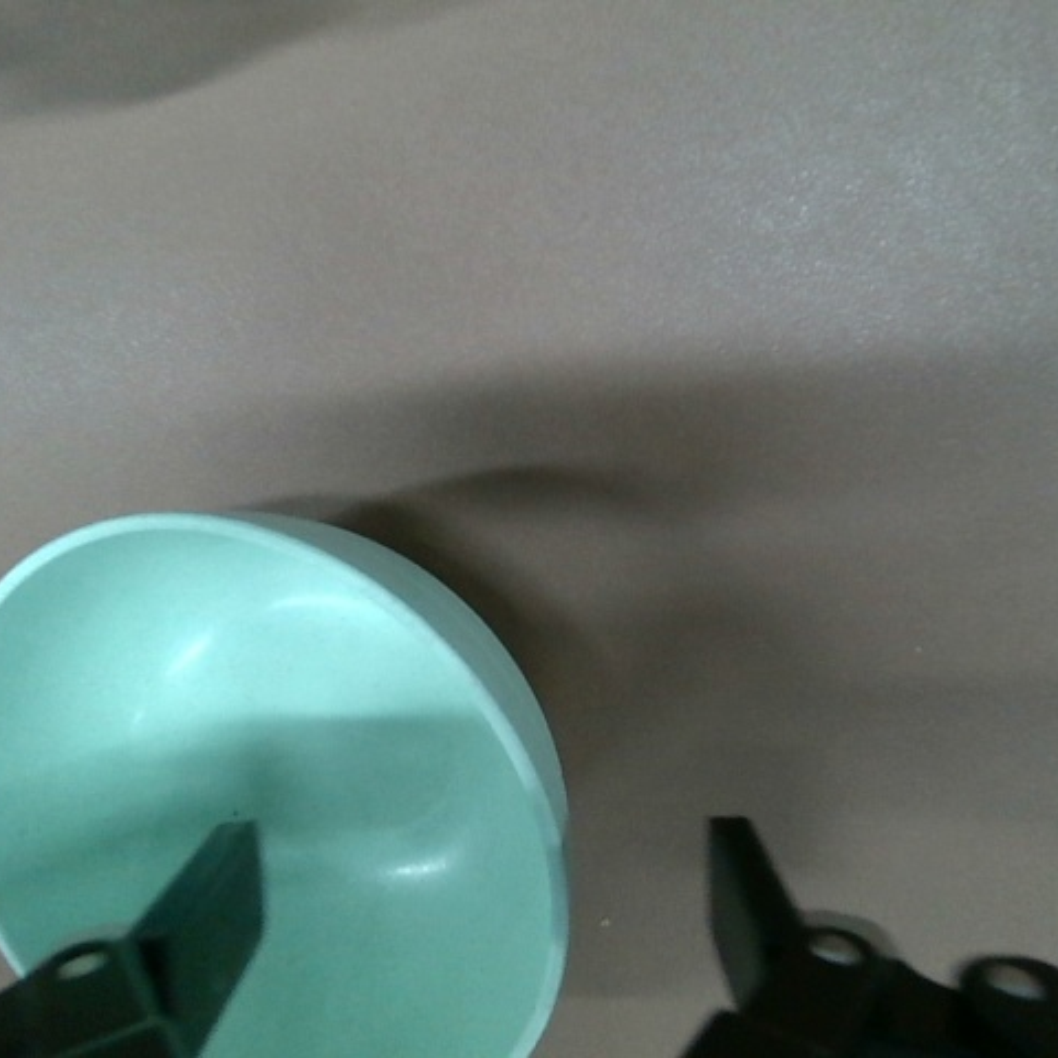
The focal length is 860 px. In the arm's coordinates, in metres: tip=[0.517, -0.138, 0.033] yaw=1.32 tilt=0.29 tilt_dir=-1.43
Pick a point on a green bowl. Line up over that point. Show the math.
Green bowl: pixel (166, 677)
Going straight down, the gripper lands at: (524, 773)
Gap right in the image ≈ -0.089 m
Gap up in the image ≈ 0.015 m
Image right, in the arm's axes = (cos(yaw), sin(yaw)) = (cos(1.32), sin(1.32)) = (0.248, 0.969)
Image up, in the arm's axes = (-sin(yaw), cos(yaw)) = (-0.969, 0.248)
Move = gap right * image right + gap up * image up = -0.089 * (0.248, 0.969) + 0.015 * (-0.969, 0.248) = (-0.037, -0.083) m
Target = tip + move = (0.517, -0.138) + (-0.037, -0.083) = (0.480, -0.221) m
Distance to move = sqrt((-0.037)^2 + (-0.083)^2) = 0.091 m
Lined up before moving (within 0.02 m)? 0.091 >= 0.02, so no
